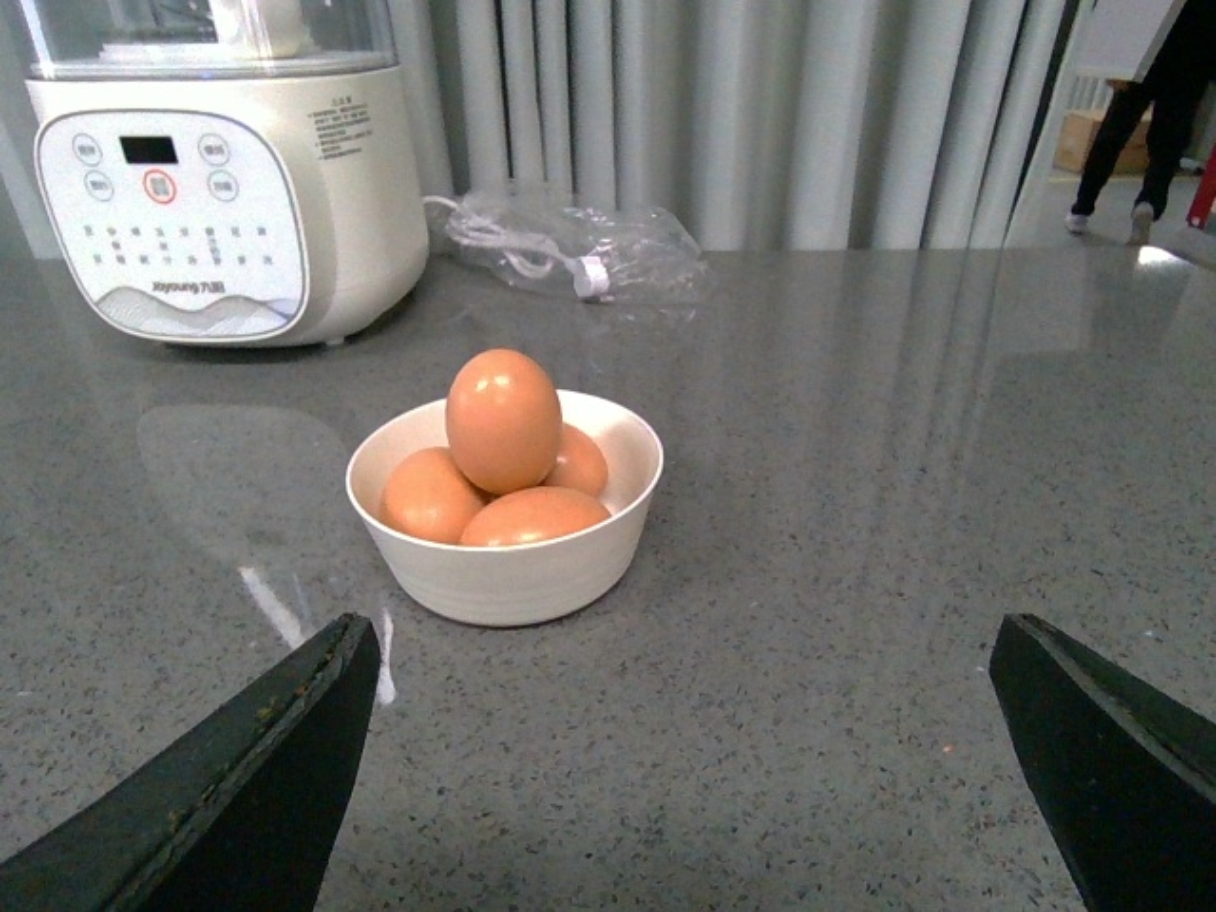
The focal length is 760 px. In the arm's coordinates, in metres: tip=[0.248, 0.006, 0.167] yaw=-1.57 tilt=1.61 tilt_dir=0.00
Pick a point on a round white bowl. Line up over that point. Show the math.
Round white bowl: pixel (515, 572)
Spot straight below the gripper: below the image
Offset right in the image ≈ -0.041 m
Offset up in the image ≈ 0.126 m
Image right, in the arm's axes = (cos(yaw), sin(yaw)) = (cos(-1.57), sin(-1.57)) = (0.001, -1.000)
Image up, in the arm's axes = (-sin(yaw), cos(yaw)) = (1.000, 0.001)
Move = offset right * image right + offset up * image up = -0.041 * (0.001, -1.000) + 0.126 * (1.000, 0.001) = (0.126, 0.041) m
Goal = tip + move = (0.248, 0.006) + (0.126, 0.041) = (0.374, 0.047) m
Distance to move = sqrt(0.126^2 + 0.041^2) = 0.133 m
Lined up before moving (within 0.02 m)? 0.133 >= 0.02, so no
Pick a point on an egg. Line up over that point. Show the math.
Egg: pixel (504, 420)
Spot straight below the gripper: below the image
Offset right in the image ≈ -0.046 m
Offset up in the image ≈ 0.164 m
Image right, in the arm's axes = (cos(yaw), sin(yaw)) = (cos(-1.57), sin(-1.57)) = (0.001, -1.000)
Image up, in the arm's axes = (-sin(yaw), cos(yaw)) = (1.000, 0.001)
Move = offset right * image right + offset up * image up = -0.046 * (0.001, -1.000) + 0.164 * (1.000, 0.001) = (0.164, 0.046) m
Goal = tip + move = (0.248, 0.006) + (0.164, 0.046) = (0.412, 0.052) m
Distance to move = sqrt(0.164^2 + 0.046^2) = 0.170 m
Lined up before moving (within 0.02 m)? 0.170 >= 0.02, so no
